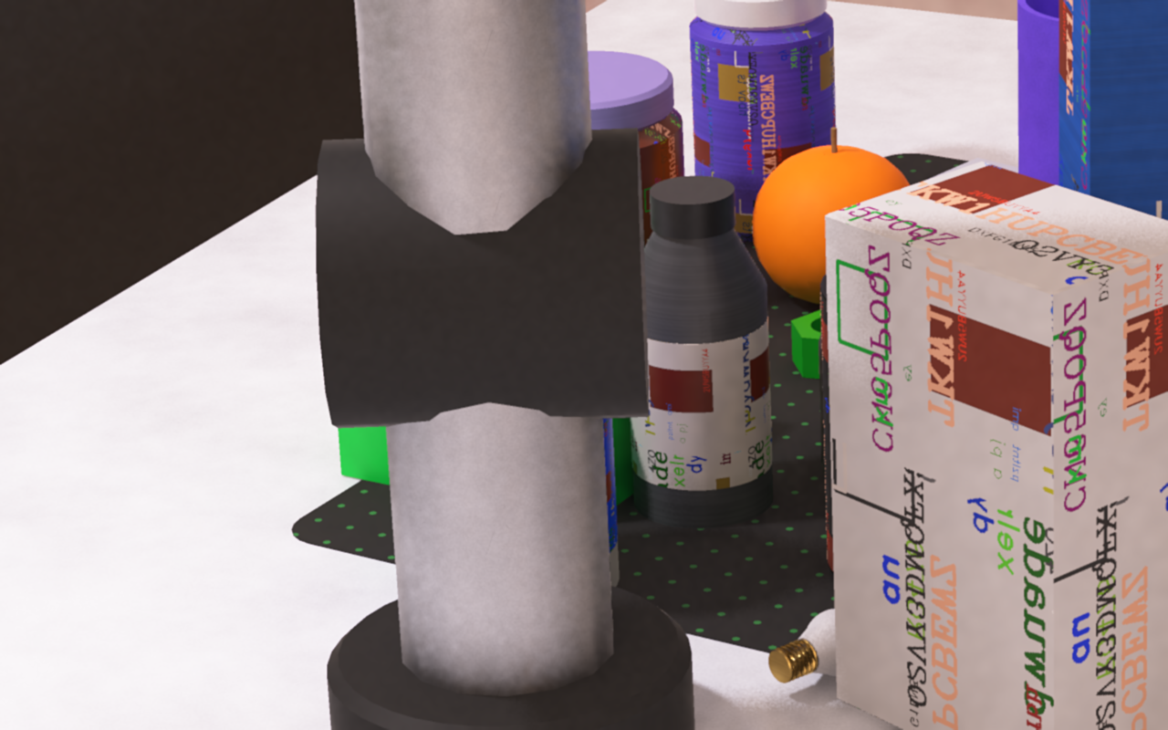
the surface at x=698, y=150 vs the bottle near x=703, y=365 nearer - the bottle near x=703, y=365
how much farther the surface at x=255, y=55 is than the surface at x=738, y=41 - 1.1 ft
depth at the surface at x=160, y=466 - 4.9 ft
